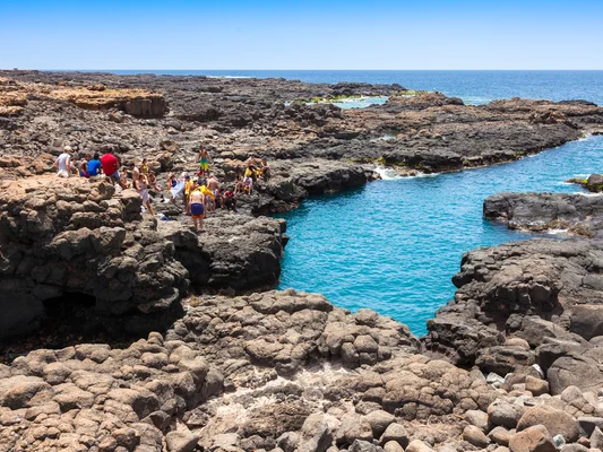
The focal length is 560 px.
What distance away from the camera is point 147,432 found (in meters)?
13.2

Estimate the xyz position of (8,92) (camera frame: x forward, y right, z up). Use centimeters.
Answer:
(5807, -3019, 1382)

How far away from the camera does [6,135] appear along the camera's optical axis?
4354 centimetres

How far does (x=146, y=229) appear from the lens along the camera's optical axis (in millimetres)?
21865

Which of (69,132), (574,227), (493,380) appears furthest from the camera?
(69,132)

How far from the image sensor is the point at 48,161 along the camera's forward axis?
3482 centimetres

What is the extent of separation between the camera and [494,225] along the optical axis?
3956 cm

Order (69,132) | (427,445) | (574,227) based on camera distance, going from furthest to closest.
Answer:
(69,132), (574,227), (427,445)

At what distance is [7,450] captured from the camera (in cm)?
1164

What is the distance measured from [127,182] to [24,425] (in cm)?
2353

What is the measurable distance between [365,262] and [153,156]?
73.2 feet

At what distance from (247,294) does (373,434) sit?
44.2 feet

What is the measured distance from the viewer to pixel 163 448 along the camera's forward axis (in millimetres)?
13606

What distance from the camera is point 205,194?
32.7 metres

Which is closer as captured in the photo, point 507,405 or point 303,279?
point 507,405

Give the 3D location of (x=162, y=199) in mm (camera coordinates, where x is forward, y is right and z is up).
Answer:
(36620, -9101, 1740)

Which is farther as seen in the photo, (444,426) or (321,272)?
(321,272)

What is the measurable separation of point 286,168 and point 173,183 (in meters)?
13.6

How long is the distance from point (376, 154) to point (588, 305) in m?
43.1

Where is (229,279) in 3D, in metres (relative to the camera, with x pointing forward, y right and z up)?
(26.22, -3.40, -2.53)

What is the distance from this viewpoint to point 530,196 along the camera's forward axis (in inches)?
1624

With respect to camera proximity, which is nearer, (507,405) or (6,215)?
(507,405)

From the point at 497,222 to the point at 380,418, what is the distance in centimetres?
2925
